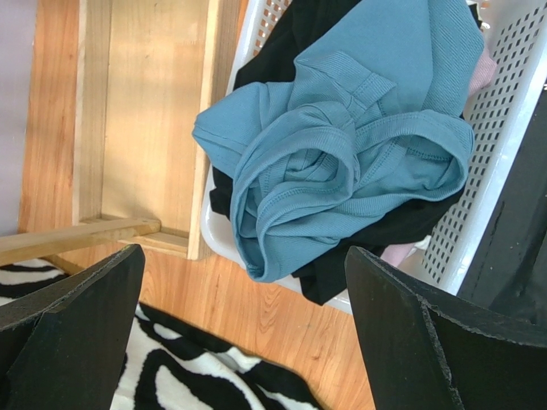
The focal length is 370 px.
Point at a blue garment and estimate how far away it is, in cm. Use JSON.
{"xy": [341, 143], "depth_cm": 27.9}
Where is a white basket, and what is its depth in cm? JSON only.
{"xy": [528, 21], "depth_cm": 32.5}
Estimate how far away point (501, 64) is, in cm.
33.9
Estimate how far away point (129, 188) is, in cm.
59.1
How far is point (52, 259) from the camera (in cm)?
69.2
